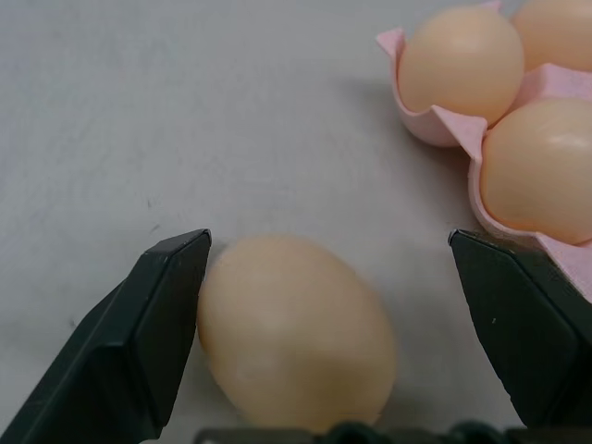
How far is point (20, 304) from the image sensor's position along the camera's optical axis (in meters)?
0.10

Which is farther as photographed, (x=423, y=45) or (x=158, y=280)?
(x=423, y=45)

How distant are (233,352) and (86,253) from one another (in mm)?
60

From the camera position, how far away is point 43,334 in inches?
3.66

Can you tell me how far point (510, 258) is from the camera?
74mm

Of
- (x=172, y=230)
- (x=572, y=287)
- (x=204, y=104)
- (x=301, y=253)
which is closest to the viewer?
(x=572, y=287)

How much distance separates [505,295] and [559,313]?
0.01 meters

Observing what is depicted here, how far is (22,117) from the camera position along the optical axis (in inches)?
4.92

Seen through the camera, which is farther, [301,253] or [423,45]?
[423,45]

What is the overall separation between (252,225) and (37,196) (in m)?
0.07

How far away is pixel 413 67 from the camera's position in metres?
0.12

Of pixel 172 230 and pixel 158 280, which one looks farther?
pixel 172 230

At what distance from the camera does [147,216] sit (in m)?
0.11

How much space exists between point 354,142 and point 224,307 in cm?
8.6

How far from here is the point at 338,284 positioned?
8.3cm

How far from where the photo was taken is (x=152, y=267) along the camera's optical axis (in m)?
0.07

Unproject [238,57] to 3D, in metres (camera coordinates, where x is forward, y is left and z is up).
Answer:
(0.153, 0.025, 0.071)

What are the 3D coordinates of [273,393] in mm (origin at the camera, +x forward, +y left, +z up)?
(72, 5, -34)

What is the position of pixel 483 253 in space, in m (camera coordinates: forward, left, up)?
(0.085, -0.043, -0.007)

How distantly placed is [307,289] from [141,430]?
41mm

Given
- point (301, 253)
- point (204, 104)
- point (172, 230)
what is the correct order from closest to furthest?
point (301, 253), point (172, 230), point (204, 104)

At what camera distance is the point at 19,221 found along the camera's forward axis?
0.11 m
